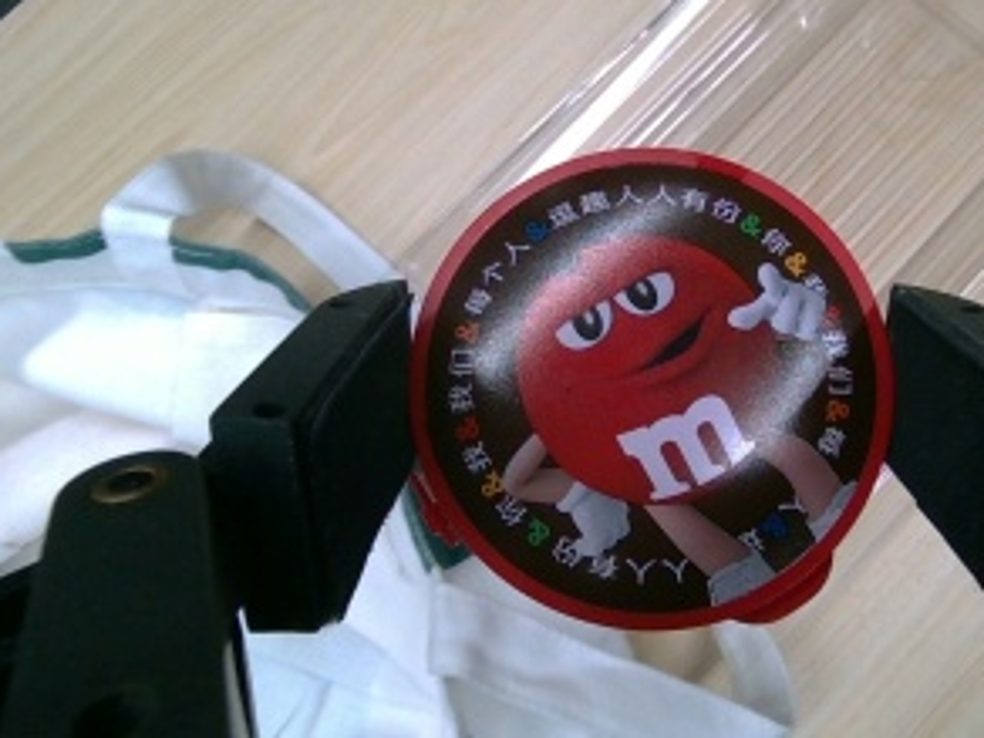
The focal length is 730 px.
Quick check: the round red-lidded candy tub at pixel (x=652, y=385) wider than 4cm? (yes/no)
Yes.
